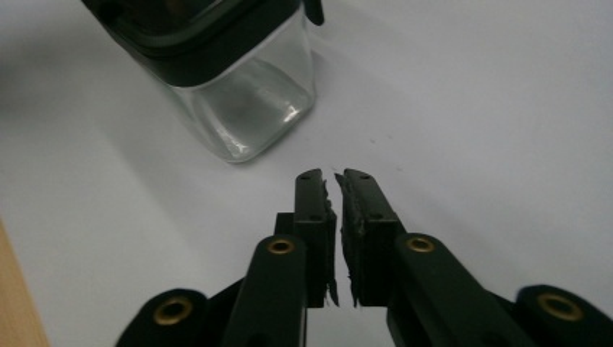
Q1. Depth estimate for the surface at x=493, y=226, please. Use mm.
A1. About 147 mm.

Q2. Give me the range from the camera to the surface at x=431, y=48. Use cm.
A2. About 20.2 cm.

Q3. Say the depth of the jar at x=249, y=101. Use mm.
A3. About 198 mm.

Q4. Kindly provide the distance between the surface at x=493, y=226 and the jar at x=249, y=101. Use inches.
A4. About 6.0 in.

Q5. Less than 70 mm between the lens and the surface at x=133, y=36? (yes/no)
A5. No.

